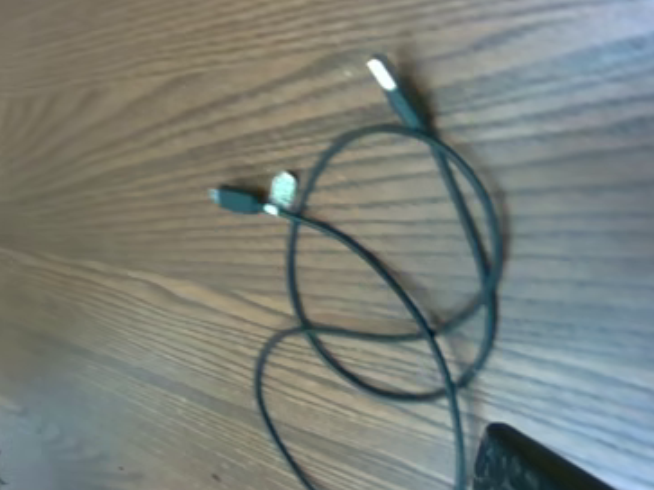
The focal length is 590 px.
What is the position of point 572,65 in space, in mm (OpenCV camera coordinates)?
(81, -60, 209)

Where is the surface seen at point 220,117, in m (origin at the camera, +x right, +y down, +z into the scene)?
(-0.056, -0.067, 0.302)

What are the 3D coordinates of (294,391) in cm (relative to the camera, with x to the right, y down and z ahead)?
(-1.8, 7.9, 31.7)

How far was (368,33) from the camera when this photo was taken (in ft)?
0.806

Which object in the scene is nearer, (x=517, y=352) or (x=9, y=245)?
(x=517, y=352)

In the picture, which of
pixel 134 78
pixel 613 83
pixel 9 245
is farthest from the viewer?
pixel 9 245

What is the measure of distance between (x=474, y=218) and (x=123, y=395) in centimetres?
29.8

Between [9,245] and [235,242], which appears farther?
[9,245]

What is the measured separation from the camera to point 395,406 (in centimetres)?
28.3

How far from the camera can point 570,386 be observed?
0.775ft

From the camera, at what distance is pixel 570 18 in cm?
20.6

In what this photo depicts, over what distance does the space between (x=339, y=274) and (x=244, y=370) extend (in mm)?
96

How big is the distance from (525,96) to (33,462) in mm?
552

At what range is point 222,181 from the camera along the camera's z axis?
1.020 ft

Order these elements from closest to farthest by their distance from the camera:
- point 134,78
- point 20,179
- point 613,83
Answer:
point 613,83
point 134,78
point 20,179

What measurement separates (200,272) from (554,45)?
21.4cm

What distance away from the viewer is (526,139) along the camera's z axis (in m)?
0.223

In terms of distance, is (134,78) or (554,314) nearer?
(554,314)

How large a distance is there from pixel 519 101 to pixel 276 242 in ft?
0.435

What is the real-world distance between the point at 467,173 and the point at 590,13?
66 millimetres

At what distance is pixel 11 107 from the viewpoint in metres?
0.416

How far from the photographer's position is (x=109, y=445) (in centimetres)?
44.6

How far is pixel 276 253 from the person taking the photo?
0.988 feet
